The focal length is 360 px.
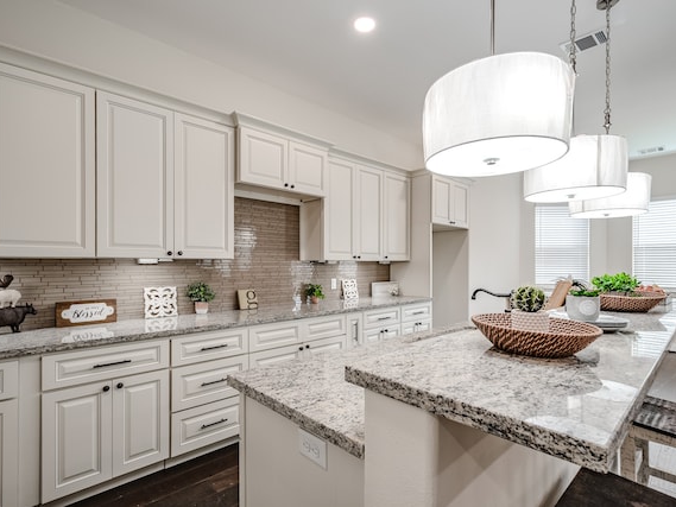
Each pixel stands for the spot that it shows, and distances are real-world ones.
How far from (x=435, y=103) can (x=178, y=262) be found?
2.29 meters

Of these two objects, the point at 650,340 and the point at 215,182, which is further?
the point at 215,182

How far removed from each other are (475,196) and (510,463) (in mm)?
4736

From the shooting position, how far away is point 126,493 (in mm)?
2034

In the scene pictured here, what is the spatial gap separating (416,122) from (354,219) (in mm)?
1438

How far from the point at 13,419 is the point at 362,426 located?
1.82 metres

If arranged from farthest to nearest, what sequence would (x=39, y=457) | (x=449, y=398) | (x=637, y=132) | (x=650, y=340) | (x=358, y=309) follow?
(x=637, y=132)
(x=358, y=309)
(x=39, y=457)
(x=650, y=340)
(x=449, y=398)

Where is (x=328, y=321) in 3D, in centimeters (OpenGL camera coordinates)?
(-8, -58, -309)

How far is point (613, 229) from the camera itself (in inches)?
236

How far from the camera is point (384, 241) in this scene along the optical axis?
4018 millimetres

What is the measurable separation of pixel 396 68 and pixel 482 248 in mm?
2977

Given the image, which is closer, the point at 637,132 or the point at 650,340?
the point at 650,340

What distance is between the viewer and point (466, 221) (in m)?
4.64

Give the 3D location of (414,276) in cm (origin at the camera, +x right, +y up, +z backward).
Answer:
(89, -27, -434)

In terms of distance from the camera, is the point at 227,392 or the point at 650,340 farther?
the point at 227,392

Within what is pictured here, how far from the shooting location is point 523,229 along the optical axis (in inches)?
243

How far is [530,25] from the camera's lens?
2525 mm

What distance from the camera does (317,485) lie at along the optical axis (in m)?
0.98

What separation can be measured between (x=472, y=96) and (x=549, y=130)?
232 millimetres

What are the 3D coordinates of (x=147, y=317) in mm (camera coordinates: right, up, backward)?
(-1362, -459, -2573)

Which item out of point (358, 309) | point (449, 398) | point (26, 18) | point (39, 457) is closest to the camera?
point (449, 398)

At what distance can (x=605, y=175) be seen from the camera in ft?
5.32

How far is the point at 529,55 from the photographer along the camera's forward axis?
1038 millimetres
